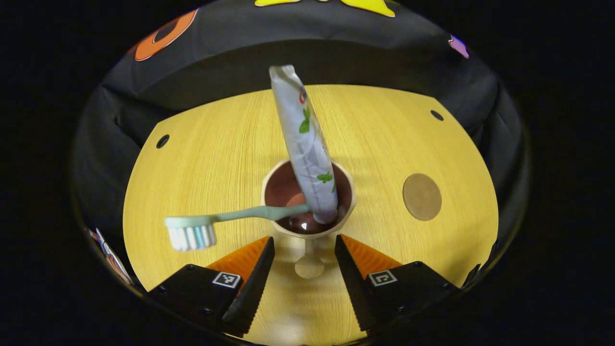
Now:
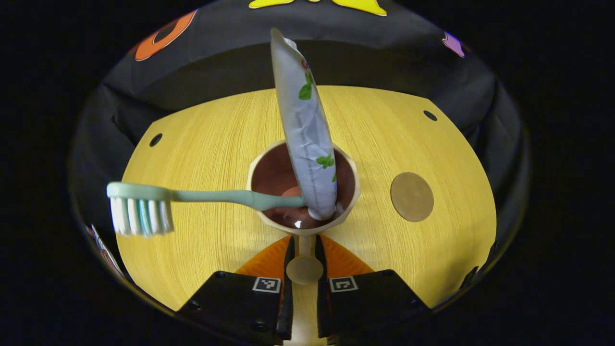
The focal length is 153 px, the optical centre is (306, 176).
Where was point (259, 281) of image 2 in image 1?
on the gripper
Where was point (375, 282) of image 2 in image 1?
on the gripper
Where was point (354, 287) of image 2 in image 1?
on the gripper
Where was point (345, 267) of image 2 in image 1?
on the gripper
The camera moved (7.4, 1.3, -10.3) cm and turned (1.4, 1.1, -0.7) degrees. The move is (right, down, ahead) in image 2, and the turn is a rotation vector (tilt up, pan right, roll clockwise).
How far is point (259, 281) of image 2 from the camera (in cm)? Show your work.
Same point in image 1: it moves with the camera, so can't triangulate
Estimated depth ≈ 6.3 cm
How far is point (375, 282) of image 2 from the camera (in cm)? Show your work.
Same point in image 1: it moves with the camera, so can't triangulate
Estimated depth ≈ 5.9 cm
